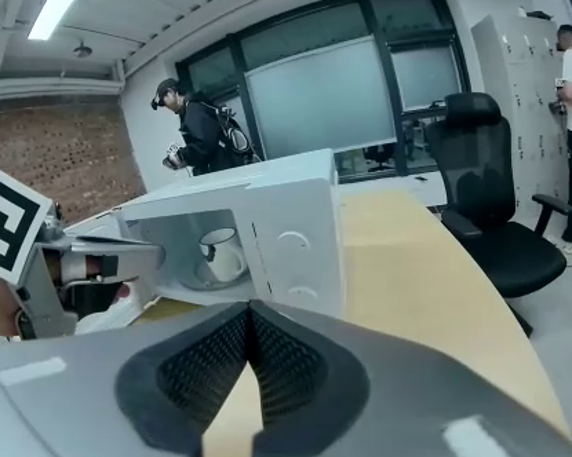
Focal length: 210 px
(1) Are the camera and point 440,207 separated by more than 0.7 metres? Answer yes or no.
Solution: Yes.
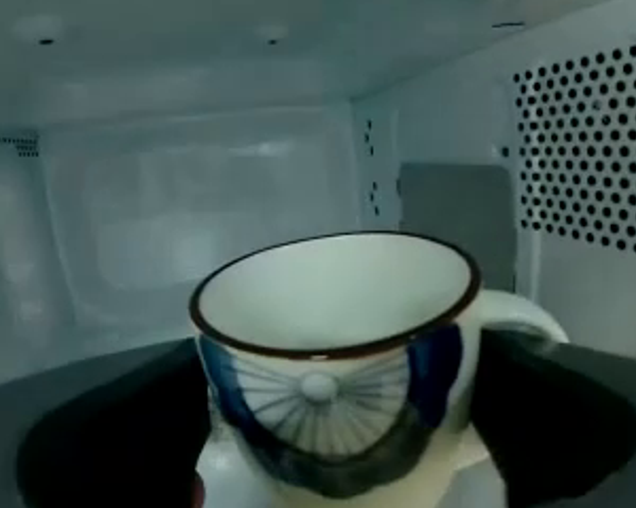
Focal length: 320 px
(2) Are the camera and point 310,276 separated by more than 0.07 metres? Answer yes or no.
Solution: Yes.
